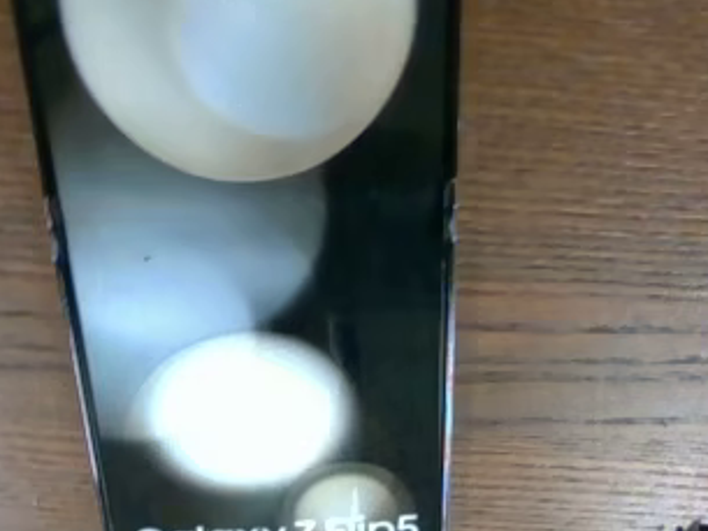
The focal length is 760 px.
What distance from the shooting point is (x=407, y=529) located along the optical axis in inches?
6.07

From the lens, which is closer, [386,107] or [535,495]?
[386,107]

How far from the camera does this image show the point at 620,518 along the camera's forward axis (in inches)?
6.53

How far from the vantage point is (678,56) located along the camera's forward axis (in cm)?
13.5

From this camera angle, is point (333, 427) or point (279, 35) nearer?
point (279, 35)

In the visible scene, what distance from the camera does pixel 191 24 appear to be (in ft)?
0.392

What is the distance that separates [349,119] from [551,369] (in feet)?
0.217

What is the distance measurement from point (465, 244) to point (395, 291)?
17mm

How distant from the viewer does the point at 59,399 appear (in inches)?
5.81

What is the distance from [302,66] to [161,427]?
0.072 meters

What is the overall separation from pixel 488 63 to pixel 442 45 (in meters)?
0.011

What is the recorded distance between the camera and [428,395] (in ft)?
0.473

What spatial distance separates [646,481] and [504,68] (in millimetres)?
94

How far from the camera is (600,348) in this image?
15.2 cm

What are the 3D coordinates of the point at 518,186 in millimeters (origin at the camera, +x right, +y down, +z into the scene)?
(30, -14, 140)

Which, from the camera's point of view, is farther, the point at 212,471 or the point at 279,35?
the point at 212,471

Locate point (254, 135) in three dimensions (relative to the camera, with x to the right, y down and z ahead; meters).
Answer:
(-0.017, -0.022, 0.126)

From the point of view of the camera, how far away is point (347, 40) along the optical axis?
12.2 centimetres

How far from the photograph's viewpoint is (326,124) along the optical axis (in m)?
0.126

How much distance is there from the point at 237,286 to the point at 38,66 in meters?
0.049

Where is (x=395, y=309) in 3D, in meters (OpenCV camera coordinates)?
(0.008, 0.008, 0.139)
